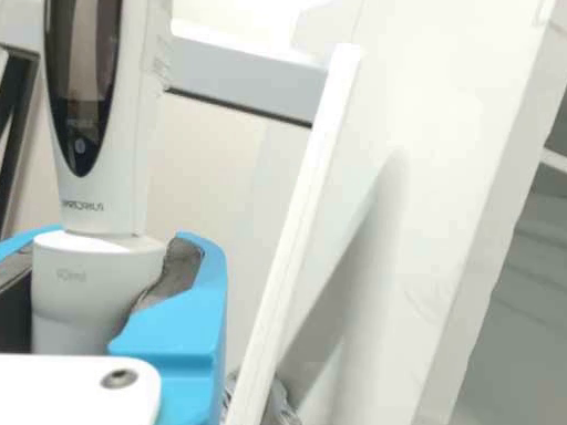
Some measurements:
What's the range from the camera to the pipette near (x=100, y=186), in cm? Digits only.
10.0
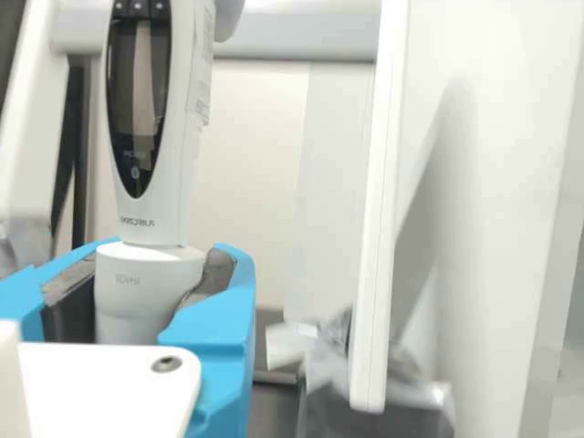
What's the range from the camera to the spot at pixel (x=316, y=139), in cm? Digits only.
52.7
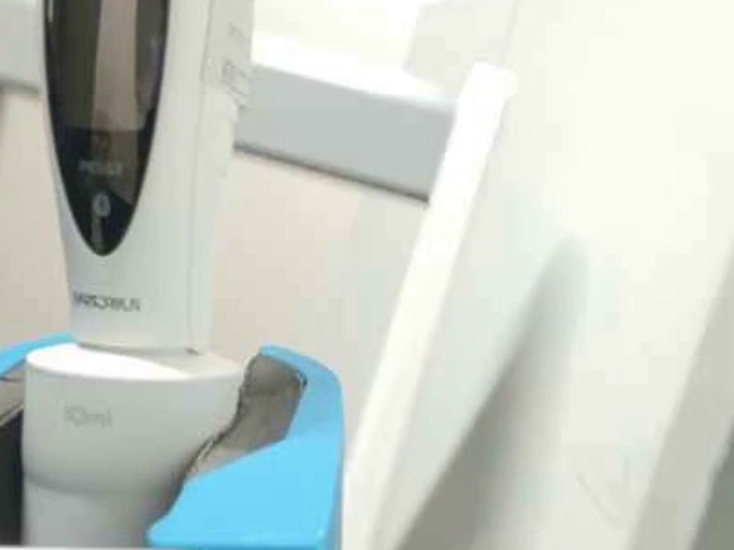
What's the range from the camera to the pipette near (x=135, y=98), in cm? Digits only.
9.9
